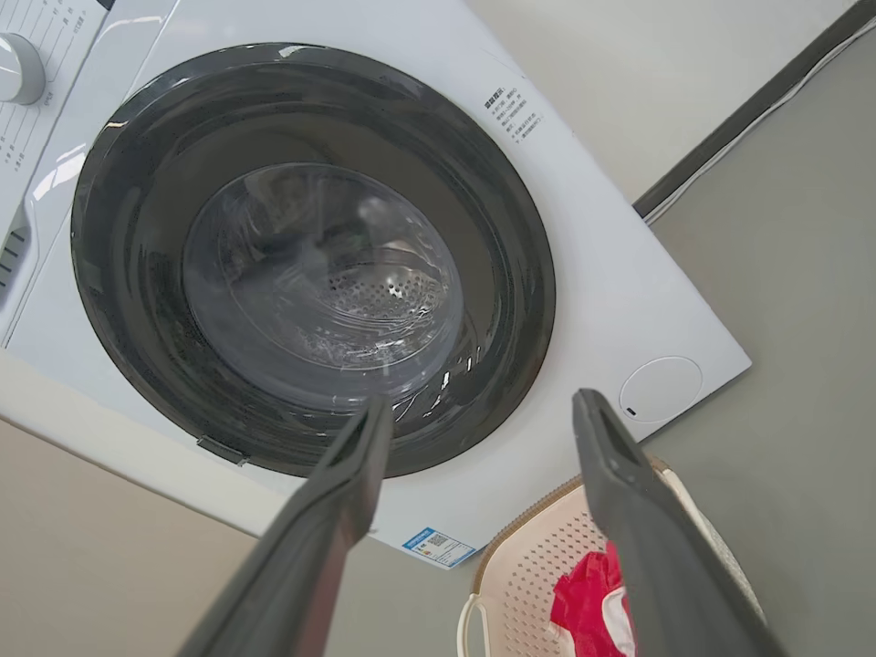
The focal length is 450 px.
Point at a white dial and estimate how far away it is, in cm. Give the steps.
Location: (7, 66)
Endpoints: (0, 102), (13, 33)
Span in pixels = √((13 - 0)² + (102 - 33)²) = 70 px
True span ≈ 5.6 cm
Depth = focal length · true span / span in pixels = 450 · 5.6 / 70 = 36.0 cm
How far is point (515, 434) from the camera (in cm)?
59.9
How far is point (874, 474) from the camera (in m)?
0.423
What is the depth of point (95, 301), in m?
0.453
